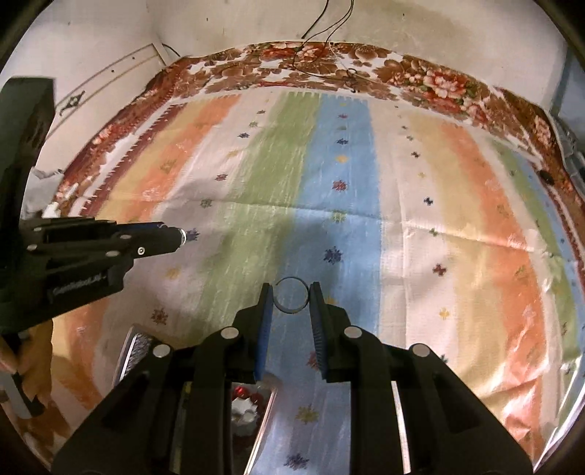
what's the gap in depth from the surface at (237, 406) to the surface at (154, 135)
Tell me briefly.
Around 296 millimeters deeper.

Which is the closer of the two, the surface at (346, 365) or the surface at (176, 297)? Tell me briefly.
That would be the surface at (346, 365).

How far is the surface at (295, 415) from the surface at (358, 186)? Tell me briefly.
302 millimeters

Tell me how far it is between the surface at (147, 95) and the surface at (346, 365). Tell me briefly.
1057 millimeters

